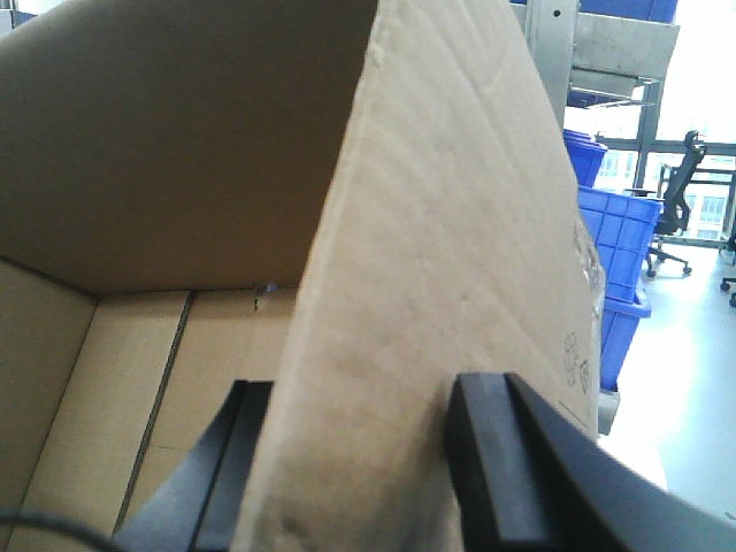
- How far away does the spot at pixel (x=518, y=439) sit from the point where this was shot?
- approx. 8.8 centimetres
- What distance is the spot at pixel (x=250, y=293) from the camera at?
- approx. 41.0 centimetres
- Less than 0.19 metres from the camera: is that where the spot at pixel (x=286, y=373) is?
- yep
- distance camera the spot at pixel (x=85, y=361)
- approx. 44.0 centimetres
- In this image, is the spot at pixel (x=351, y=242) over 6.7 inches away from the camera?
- nope
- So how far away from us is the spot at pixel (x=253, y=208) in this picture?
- approx. 31.2 centimetres
